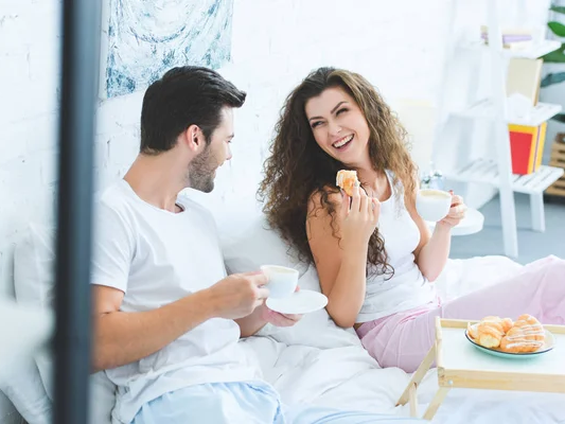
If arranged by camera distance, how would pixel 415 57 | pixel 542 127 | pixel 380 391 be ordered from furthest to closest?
pixel 542 127
pixel 415 57
pixel 380 391

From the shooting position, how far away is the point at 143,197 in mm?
1820

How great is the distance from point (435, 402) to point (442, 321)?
24 centimetres

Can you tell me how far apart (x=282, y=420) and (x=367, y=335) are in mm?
538

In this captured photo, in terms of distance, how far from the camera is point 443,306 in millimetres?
2227

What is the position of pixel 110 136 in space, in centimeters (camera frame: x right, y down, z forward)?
(-40, -18, 204)

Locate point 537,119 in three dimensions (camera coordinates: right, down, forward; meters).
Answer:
(1.22, -0.44, 4.18)

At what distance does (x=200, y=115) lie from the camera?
6.06 feet

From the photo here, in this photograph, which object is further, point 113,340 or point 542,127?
point 542,127

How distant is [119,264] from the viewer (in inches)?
65.6

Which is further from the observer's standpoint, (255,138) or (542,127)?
(542,127)

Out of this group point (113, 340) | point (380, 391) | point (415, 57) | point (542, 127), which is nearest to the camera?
point (113, 340)

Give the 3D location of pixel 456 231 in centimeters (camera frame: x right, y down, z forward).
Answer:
(64, 7, 325)

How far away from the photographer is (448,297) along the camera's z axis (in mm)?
2561

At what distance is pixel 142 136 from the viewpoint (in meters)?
1.85

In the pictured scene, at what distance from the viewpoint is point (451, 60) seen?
402 centimetres

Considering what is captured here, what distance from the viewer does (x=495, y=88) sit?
3.98 meters

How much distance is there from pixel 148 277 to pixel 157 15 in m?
0.69

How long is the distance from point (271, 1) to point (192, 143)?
0.94 meters

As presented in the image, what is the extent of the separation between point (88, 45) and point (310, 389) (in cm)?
169

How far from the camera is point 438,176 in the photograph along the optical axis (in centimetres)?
350

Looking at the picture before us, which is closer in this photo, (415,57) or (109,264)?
(109,264)

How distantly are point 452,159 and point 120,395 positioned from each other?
9.44 feet
